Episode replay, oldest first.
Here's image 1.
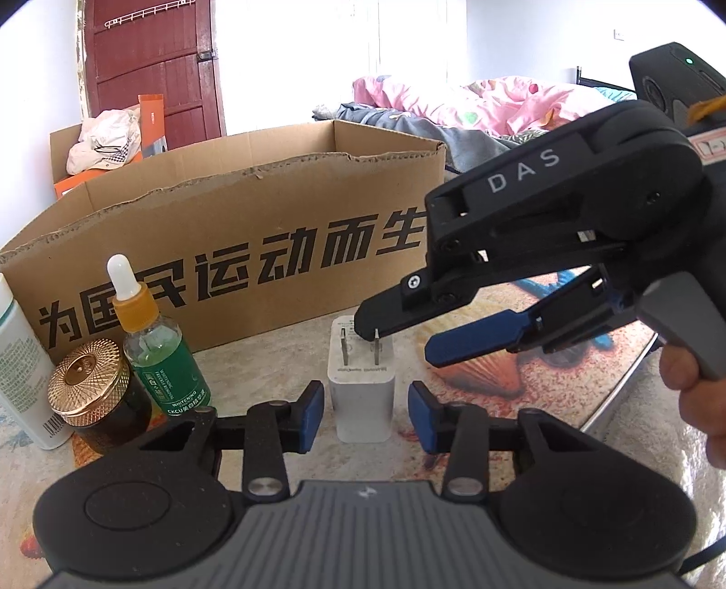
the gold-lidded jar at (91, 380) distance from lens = 13 centimeters
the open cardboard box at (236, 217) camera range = 17 centimeters
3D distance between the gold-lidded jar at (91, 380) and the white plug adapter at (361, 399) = 14 centimeters
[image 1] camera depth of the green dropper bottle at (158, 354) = 13 centimeters
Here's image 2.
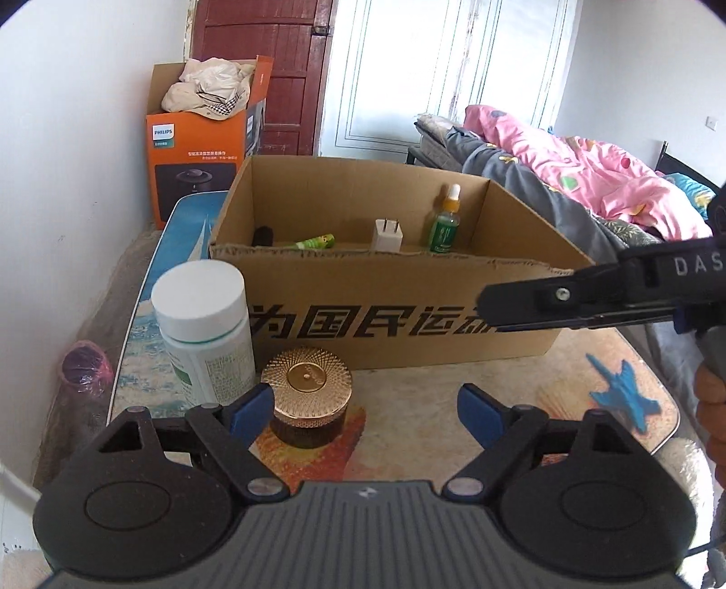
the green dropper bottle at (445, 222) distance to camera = 41 centimeters
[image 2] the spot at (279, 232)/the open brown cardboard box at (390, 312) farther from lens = The spot at (279, 232)
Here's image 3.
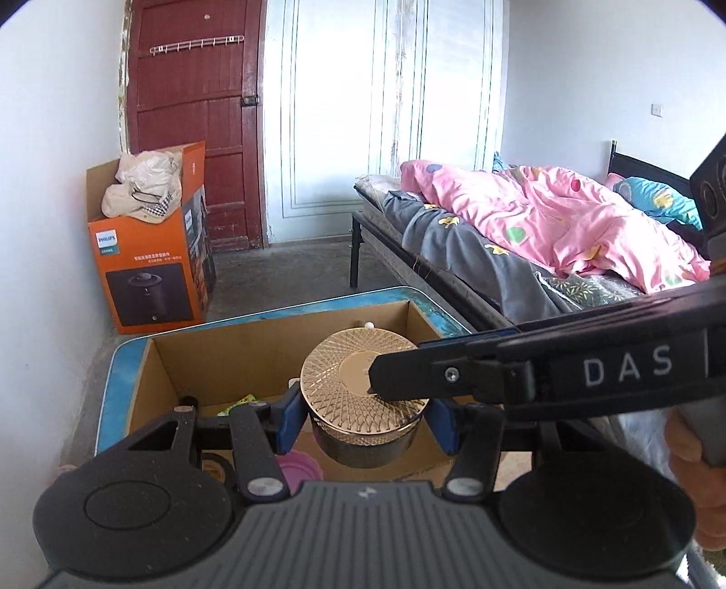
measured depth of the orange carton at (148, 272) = 114 centimeters
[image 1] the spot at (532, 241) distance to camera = 8 centimeters
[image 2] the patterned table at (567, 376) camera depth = 30 centimeters
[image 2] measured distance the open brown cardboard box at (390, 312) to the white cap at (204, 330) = 12 centimeters
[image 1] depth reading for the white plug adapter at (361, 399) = 12 centimeters
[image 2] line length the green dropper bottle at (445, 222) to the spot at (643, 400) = 34 centimeters
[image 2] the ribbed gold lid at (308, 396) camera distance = 19 centimeters
